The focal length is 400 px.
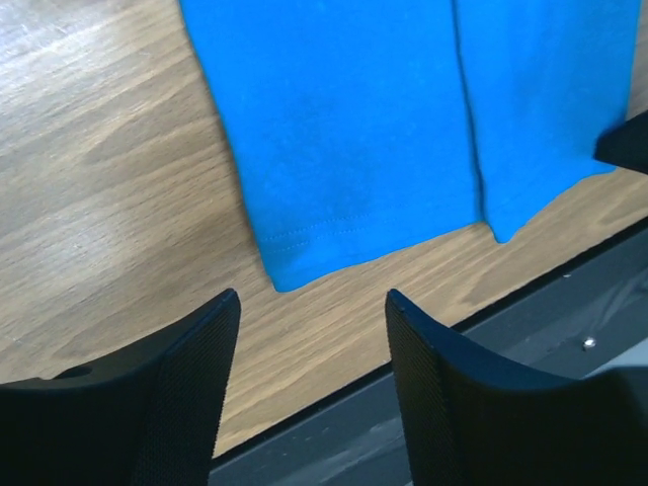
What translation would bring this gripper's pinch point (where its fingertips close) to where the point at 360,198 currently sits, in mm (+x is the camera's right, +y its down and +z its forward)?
(23, -42, 40)

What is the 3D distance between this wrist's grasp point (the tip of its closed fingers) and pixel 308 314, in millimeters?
66

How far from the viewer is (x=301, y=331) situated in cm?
21.6

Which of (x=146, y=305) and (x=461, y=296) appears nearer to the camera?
(x=146, y=305)

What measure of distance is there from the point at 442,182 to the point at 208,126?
115 millimetres

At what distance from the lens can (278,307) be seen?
20.5 cm

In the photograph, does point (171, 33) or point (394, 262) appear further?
point (394, 262)

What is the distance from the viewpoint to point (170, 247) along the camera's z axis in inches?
6.77

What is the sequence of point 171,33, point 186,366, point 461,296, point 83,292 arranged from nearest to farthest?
point 186,366 → point 171,33 → point 83,292 → point 461,296

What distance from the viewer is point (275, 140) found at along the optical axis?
16.3 centimetres

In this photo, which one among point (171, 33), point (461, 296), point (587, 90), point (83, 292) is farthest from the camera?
point (461, 296)

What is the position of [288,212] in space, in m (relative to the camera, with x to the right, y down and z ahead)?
(-0.017, -0.016, 0.178)

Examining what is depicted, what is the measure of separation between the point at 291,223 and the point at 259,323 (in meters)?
0.059

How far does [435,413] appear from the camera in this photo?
0.078m

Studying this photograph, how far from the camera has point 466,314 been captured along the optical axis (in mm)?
254

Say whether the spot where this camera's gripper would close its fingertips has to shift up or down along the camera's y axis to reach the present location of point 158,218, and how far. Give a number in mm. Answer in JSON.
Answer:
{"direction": "up", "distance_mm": 31}

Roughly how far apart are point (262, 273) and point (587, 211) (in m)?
0.208

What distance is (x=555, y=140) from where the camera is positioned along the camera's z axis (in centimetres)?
20.8

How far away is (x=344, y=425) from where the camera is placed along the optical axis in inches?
10.38

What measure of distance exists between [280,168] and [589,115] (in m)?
0.168

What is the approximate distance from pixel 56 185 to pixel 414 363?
0.467ft

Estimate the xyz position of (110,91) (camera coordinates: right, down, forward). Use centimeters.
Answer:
(-7.7, -5.6, 14.0)

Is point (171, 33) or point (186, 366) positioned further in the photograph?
point (171, 33)

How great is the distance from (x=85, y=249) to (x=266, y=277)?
7.9 centimetres

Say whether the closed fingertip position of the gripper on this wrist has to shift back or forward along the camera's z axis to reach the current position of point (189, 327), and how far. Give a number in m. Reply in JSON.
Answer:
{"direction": "back", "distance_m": 0.046}

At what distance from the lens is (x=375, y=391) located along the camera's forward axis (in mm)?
259

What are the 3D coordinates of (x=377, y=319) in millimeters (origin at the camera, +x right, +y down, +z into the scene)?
(29, 42, 231)
